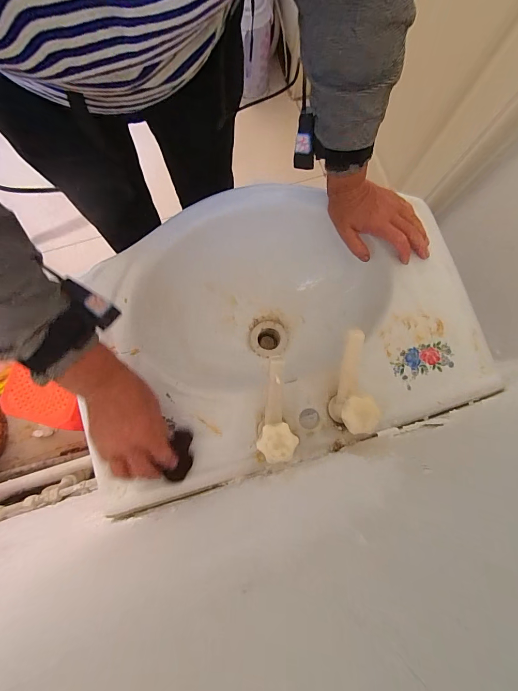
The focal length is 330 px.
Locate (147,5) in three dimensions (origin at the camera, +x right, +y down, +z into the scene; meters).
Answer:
(-0.078, -0.236, 0.228)

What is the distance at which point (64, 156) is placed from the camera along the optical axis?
1.571 ft

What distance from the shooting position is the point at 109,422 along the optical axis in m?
0.37

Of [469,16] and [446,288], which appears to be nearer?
[446,288]

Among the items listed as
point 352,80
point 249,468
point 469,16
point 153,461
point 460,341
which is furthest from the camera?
point 469,16

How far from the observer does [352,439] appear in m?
0.45

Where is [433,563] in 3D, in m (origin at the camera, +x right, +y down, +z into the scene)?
(0.259, 0.323, 0.485)

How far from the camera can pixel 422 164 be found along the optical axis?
0.90 metres

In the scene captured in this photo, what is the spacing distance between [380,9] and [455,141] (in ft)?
2.18

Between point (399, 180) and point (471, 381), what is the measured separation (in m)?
0.74

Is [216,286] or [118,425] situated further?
[216,286]

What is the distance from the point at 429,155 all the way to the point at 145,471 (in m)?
1.00

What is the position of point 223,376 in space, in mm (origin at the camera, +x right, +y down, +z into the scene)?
(-56, 49, 519)

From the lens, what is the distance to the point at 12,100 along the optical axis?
1.366ft

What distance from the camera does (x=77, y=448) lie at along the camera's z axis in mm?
1089

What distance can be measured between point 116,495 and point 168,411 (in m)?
0.13

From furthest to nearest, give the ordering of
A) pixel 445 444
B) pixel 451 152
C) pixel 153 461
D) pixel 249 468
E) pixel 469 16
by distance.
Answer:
pixel 451 152, pixel 469 16, pixel 445 444, pixel 249 468, pixel 153 461

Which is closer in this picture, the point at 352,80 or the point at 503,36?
the point at 352,80

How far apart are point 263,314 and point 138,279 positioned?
0.22m

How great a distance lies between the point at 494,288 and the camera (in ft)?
2.07

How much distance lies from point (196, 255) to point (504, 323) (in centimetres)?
57.4

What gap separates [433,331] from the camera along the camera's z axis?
1.578 feet

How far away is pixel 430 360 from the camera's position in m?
0.47
